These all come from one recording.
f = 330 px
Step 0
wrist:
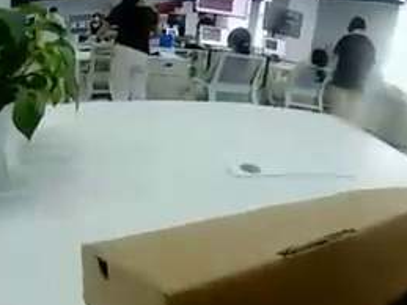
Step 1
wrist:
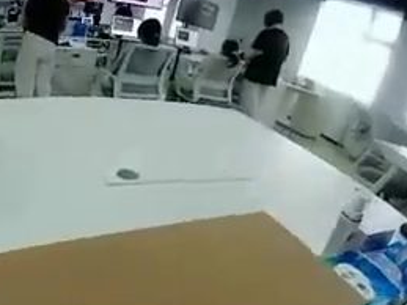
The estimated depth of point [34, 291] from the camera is 184 millimetres.
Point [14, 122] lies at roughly 714 millimetres from the camera.
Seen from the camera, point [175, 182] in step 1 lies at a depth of 582 millimetres.
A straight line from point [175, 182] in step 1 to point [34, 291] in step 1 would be 405 millimetres long.
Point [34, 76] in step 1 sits 2427 millimetres from the camera.
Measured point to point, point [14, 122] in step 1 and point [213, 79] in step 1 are 2627 millimetres apart.
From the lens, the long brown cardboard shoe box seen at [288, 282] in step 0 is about 94 millimetres away.
